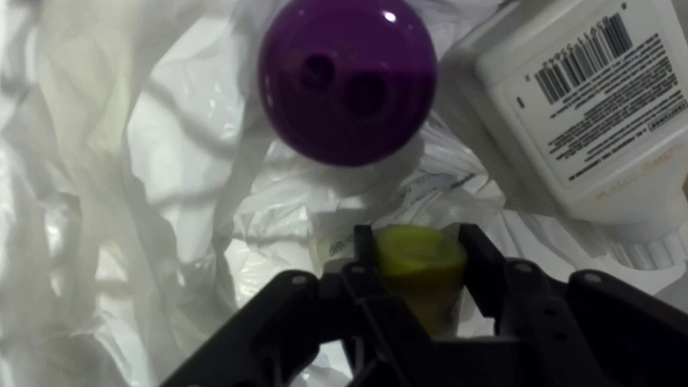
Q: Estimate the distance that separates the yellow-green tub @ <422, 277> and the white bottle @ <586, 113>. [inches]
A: ~2.9 in
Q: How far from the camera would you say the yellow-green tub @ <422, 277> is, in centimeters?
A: I'd say 13.8 cm.
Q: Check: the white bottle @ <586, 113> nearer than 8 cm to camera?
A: no
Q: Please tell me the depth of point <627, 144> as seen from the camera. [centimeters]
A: I'd estimate 12.6 cm.
